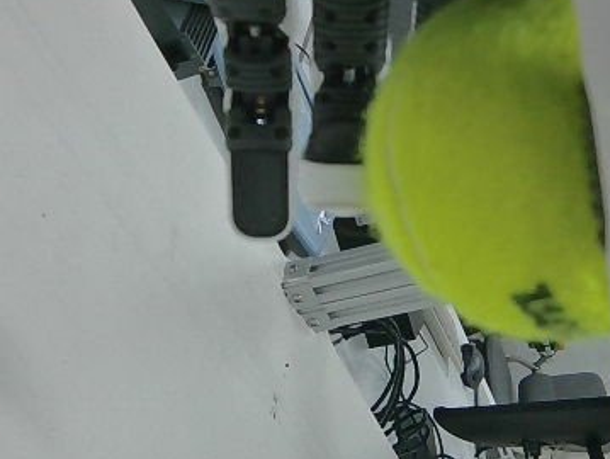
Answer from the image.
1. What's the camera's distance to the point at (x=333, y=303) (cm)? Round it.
Around 67 cm.
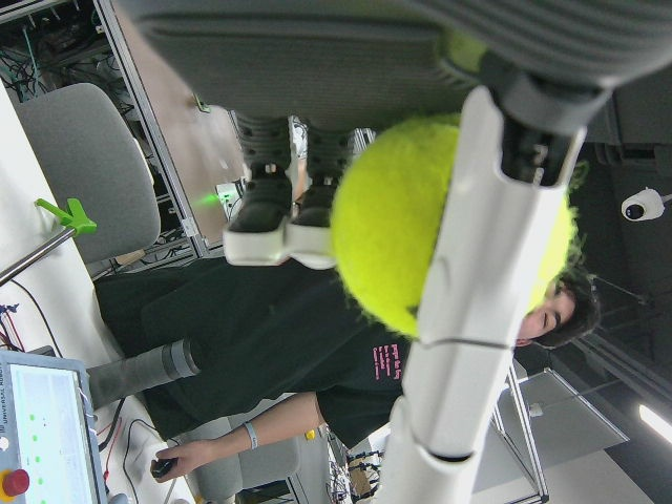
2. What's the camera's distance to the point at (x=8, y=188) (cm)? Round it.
Around 79 cm.
